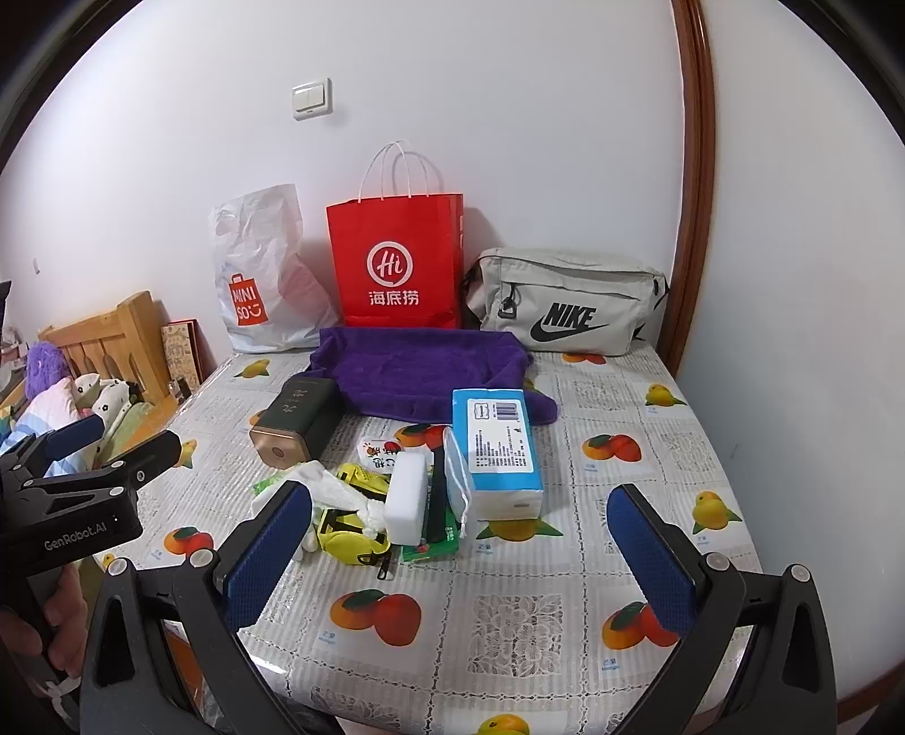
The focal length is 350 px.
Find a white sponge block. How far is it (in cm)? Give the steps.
Position in the image: (408, 495)
Edge pixels: (387, 493), (427, 499)
Apparent span = √((427 − 387)² + (499 − 493)²) = 40 px
Real span ≈ 3.6 cm
Distance from the camera = focal length × real span ÷ apparent span = 350 × 3.6 ÷ 40 = 31.5 cm
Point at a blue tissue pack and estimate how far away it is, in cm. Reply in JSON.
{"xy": [498, 447], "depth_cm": 35.4}
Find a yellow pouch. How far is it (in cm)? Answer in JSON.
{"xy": [345, 532], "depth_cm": 29.3}
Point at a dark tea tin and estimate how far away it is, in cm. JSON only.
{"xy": [297, 419], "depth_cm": 38.6}
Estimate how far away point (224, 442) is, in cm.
43.1
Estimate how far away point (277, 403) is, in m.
0.41
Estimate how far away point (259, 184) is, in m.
0.60
